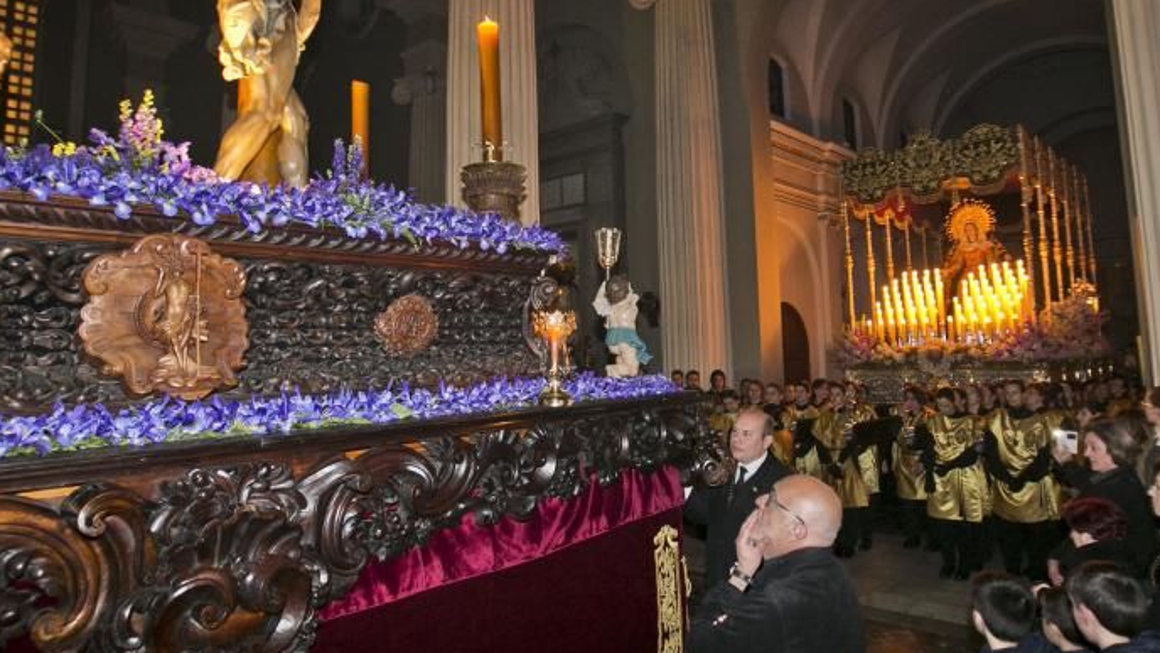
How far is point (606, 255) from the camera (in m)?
4.184
